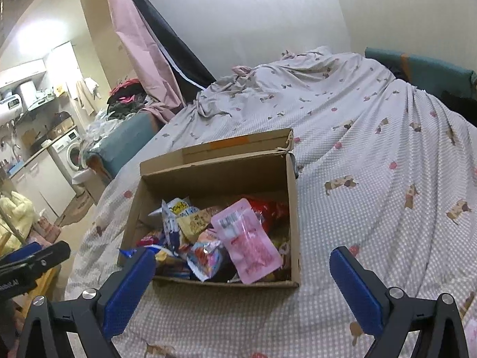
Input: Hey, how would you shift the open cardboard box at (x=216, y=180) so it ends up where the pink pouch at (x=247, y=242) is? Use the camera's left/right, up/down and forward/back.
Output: 0.052m to the right / 0.084m down / 0.099m back.
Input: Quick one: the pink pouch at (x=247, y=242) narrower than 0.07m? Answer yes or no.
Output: Yes.
